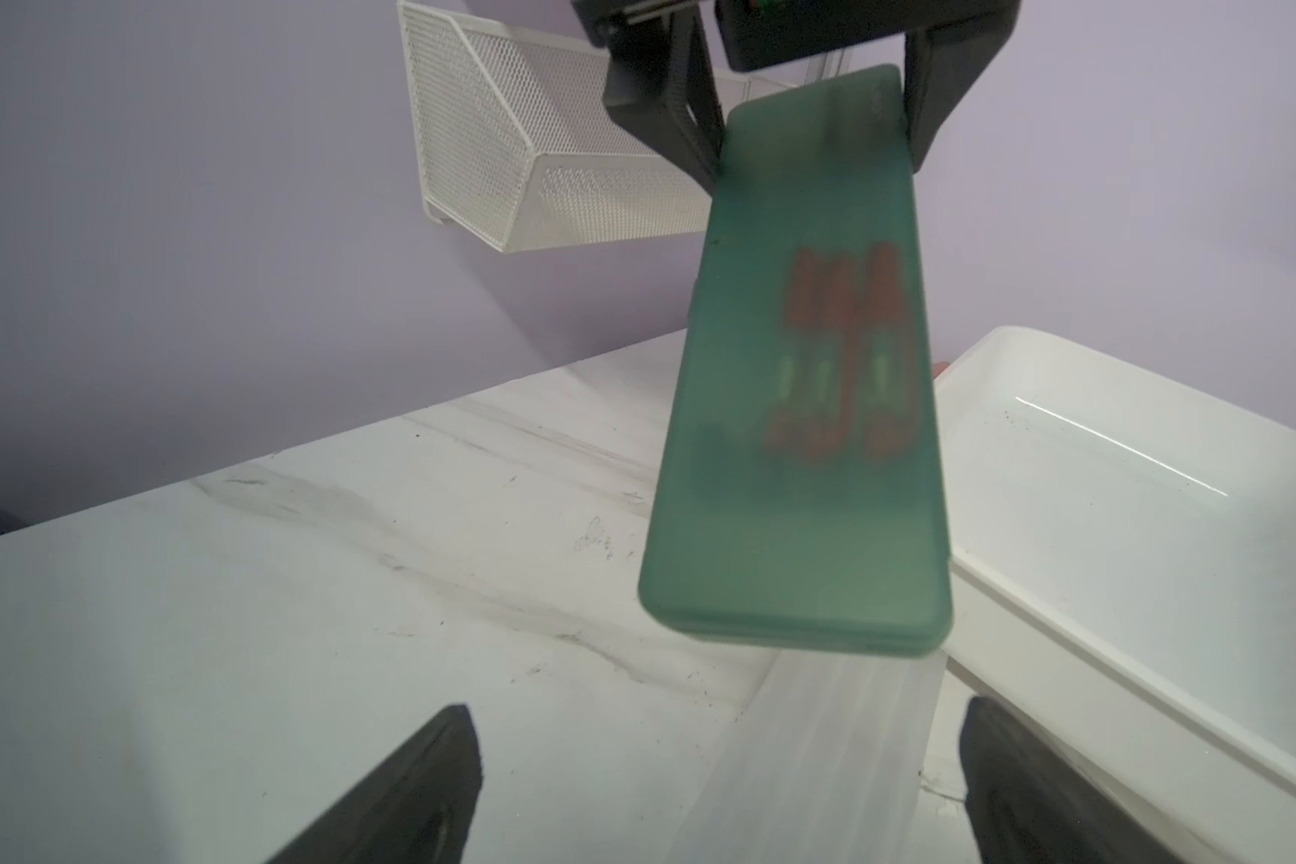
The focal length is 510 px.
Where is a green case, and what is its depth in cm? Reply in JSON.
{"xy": [799, 515], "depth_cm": 11.9}
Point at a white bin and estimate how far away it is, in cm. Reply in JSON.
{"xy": [1199, 614], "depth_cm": 32.2}
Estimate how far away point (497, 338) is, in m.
0.46
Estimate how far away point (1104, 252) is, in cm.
49.6
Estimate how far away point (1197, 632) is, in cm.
31.0
